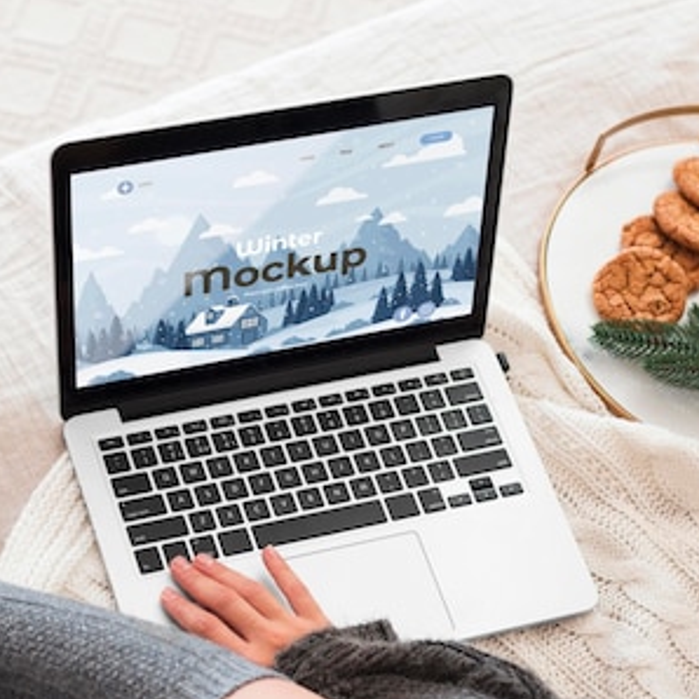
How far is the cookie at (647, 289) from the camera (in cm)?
110.6
